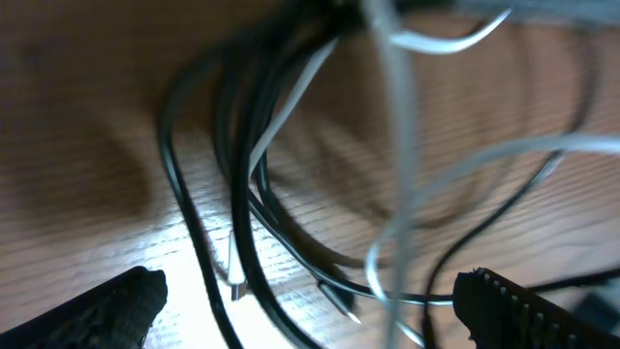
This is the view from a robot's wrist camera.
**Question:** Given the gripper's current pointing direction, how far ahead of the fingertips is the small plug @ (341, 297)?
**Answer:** Approximately 4.1 centimeters.

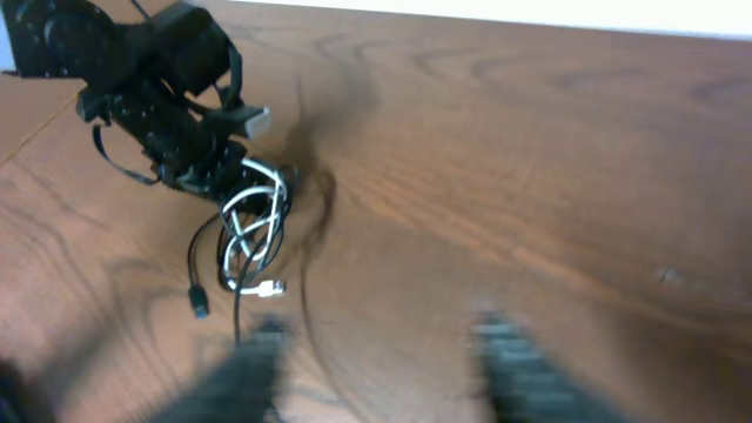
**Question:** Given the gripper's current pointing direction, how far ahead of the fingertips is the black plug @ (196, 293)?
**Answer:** Approximately 28.9 centimeters.

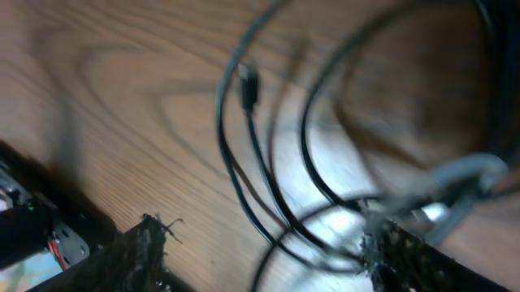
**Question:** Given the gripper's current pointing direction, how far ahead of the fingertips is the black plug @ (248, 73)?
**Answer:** Approximately 9.9 centimeters.

